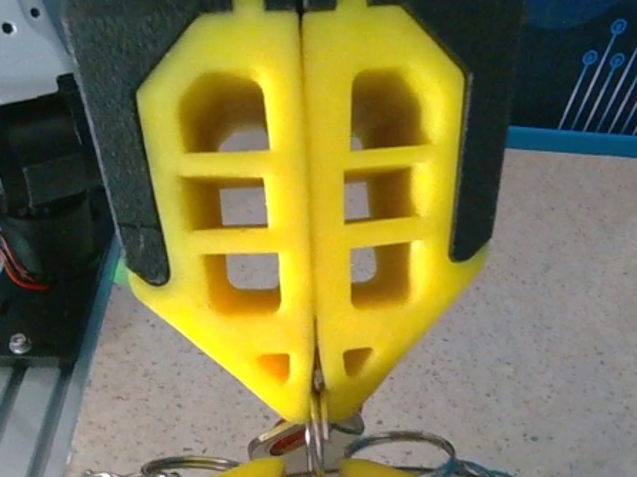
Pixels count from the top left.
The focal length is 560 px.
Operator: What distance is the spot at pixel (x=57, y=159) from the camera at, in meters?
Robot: 0.338 m
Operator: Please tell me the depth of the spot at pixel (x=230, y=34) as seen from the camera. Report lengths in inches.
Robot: 2.6 in
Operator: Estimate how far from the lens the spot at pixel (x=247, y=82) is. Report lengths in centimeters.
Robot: 7.1 cm
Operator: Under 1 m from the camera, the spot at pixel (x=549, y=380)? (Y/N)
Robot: Y
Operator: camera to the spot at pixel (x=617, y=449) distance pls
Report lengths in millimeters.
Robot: 370 mm
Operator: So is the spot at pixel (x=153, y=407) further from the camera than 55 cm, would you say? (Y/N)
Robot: N
